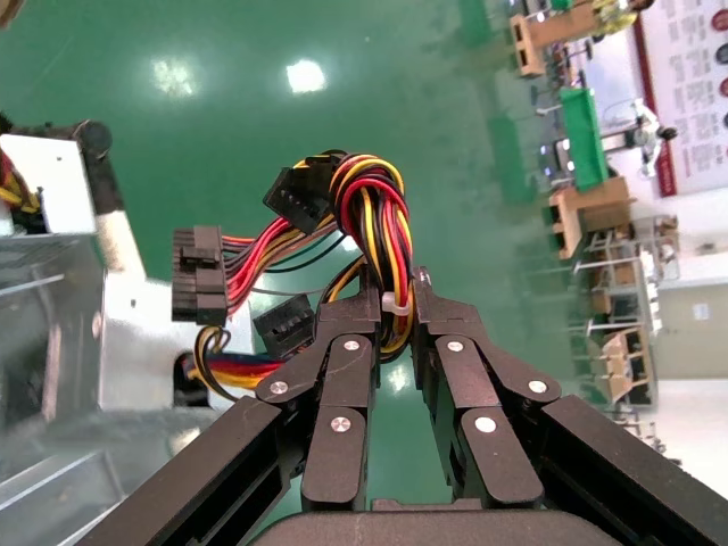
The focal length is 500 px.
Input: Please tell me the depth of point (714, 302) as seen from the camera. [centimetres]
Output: 616.4cm.
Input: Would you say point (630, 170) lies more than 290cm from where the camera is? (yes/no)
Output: Yes.
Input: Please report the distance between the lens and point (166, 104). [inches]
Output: 60.6in.
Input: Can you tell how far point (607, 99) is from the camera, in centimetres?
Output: 639.1cm.
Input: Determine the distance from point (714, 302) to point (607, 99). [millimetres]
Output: 2889mm.
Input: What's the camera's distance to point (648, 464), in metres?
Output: 0.080m.
